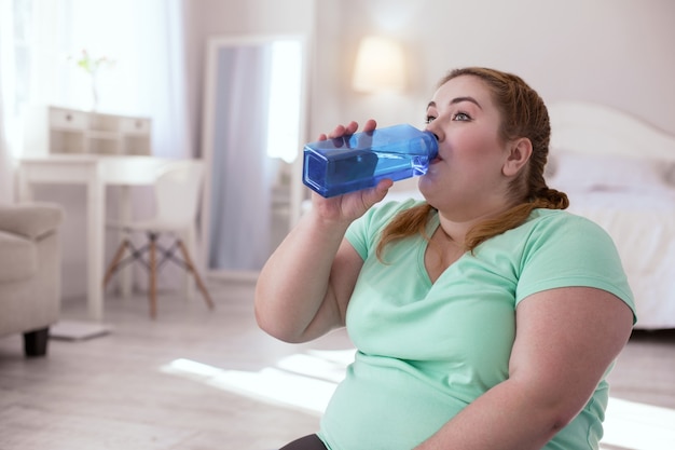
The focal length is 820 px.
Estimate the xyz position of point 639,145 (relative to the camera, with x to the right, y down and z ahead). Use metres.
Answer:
(1.81, -0.48, 4.93)

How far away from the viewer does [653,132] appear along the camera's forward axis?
4922 mm

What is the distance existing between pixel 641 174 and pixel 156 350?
286 centimetres

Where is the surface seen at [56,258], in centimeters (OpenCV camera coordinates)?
(-105, 13, 309)

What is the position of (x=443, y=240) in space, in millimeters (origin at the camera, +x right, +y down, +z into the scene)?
(150, 21, 1166)

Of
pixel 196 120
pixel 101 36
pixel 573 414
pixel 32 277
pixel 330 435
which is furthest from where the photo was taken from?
pixel 196 120

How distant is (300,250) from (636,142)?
427 centimetres

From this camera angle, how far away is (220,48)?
5398 millimetres

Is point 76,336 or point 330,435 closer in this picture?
point 330,435

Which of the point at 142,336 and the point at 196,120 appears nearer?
the point at 142,336

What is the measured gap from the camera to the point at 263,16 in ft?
17.7

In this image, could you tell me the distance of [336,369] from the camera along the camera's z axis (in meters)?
2.93

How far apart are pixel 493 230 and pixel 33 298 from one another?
2.31 meters

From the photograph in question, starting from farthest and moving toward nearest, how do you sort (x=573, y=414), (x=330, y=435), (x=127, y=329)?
(x=127, y=329) > (x=330, y=435) > (x=573, y=414)

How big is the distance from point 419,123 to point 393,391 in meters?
4.69

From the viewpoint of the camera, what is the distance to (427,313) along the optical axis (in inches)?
40.5

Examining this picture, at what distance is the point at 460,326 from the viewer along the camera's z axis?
0.98 meters

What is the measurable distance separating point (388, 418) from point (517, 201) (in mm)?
351

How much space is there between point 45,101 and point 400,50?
2283 millimetres

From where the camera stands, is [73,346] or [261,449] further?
[73,346]

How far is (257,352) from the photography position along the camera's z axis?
3.20 meters

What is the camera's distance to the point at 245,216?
5.38 metres

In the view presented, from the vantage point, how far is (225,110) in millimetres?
5379
